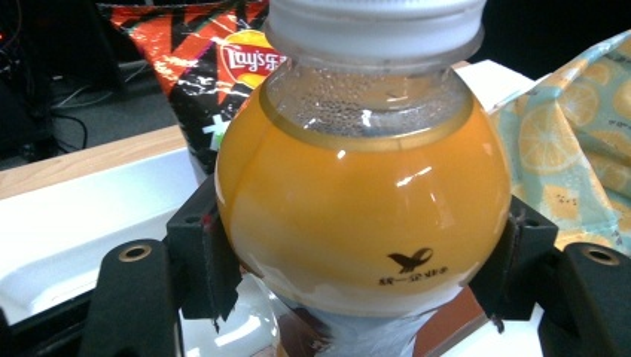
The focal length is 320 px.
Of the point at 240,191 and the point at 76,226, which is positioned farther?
the point at 76,226

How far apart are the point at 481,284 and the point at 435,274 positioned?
0.112ft

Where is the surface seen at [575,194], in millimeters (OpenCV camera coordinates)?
(172, 10, 213)

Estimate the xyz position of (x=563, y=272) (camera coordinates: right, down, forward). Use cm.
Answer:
(5.1, 2.0, 6.7)

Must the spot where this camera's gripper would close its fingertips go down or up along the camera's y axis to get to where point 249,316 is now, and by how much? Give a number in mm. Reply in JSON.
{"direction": "down", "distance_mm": 96}

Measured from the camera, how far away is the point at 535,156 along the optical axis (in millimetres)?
227

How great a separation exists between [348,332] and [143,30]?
0.695 ft

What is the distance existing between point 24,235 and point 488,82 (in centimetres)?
62.7

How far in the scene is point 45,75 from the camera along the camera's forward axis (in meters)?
1.599

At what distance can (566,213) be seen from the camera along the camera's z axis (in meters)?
0.217

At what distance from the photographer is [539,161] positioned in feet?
0.736

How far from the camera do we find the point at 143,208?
323 mm

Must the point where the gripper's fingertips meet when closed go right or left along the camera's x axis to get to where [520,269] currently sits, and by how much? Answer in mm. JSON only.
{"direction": "right", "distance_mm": 39}

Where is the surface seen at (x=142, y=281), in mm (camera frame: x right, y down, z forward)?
(-33, 20, 61)

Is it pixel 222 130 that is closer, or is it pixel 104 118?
pixel 222 130

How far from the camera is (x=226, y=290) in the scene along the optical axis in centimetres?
8.4

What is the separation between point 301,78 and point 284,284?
42mm

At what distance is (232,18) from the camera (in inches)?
8.71

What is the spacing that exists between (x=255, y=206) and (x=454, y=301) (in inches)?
6.97

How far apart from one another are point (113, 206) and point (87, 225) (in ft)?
0.095

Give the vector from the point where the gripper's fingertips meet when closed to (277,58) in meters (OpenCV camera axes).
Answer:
(-0.036, -0.091, 0.111)

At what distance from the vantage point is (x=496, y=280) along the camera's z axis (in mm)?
81

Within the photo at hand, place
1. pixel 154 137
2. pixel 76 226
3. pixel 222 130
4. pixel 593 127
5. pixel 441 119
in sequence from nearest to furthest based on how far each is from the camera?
pixel 441 119, pixel 222 130, pixel 593 127, pixel 76 226, pixel 154 137

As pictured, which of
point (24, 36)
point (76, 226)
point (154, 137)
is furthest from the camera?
point (24, 36)

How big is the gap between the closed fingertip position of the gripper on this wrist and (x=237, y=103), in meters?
0.119

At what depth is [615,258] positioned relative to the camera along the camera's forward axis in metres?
0.066

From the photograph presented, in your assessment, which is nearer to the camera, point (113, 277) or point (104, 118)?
point (113, 277)
